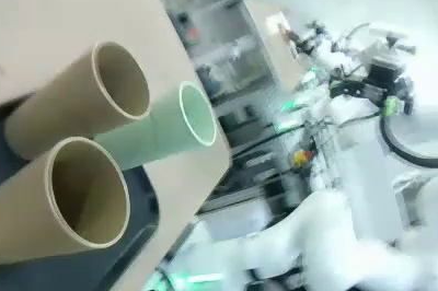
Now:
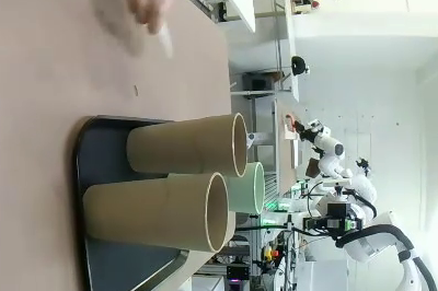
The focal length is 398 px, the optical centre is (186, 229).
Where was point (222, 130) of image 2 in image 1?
[83, 74]
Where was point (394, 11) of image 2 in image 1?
out of view
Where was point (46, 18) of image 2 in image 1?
out of view
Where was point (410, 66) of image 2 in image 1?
out of view
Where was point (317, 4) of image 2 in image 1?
out of view
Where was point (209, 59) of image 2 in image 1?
out of view
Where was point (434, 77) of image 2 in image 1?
out of view
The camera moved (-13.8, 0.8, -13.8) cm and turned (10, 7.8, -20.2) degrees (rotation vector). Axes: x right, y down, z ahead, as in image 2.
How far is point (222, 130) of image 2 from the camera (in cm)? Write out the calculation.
Match in image 1: (83, 74)
Lens distortion: too large to triangulate
Depth ≈ 47.7 cm
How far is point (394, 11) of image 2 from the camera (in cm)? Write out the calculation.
Match in image 1: out of view, so can't triangulate
Depth ≈ 361.4 cm
